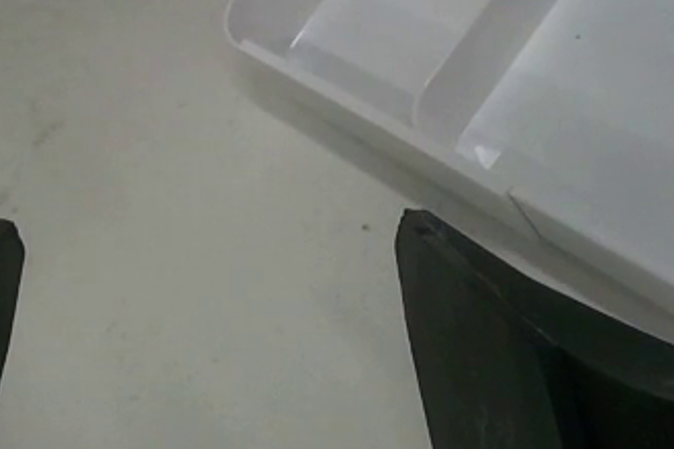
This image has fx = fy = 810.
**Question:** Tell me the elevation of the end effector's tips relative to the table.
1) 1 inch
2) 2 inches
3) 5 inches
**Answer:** 3

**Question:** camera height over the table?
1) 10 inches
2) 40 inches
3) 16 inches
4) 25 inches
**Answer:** 1

